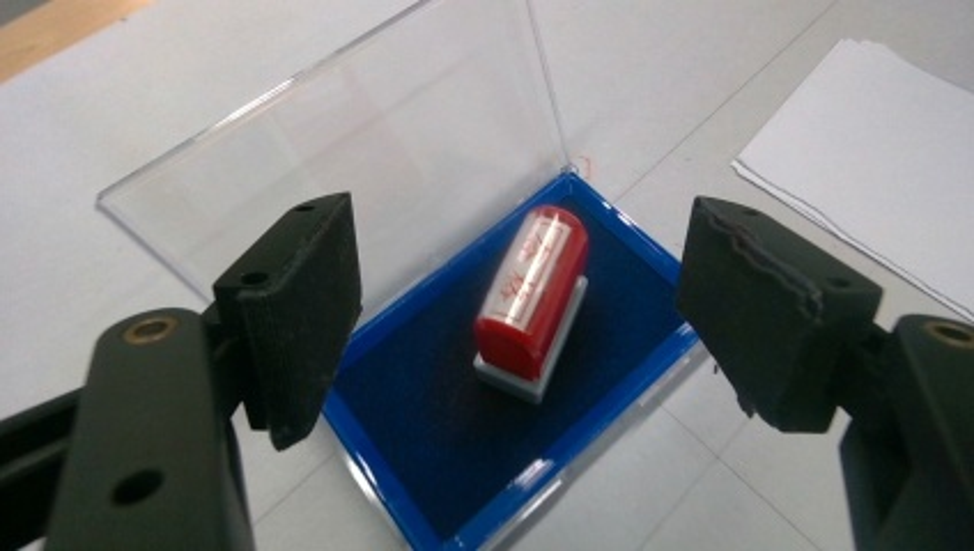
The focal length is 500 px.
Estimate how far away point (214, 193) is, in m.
0.14
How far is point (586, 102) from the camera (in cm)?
24.1
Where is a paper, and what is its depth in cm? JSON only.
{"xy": [860, 154], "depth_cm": 21.4}
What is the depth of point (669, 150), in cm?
22.5
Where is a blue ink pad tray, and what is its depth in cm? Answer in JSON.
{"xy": [460, 453], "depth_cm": 16.2}
